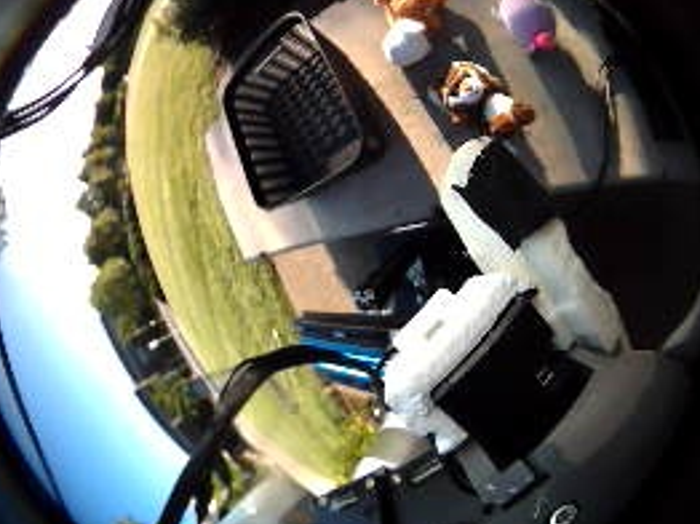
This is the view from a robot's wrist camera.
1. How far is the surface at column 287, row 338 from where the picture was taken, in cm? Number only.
194.6
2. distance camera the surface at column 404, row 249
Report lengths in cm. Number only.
53.9
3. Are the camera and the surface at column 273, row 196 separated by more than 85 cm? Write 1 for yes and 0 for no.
0
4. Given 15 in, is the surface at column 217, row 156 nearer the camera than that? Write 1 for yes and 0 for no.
0
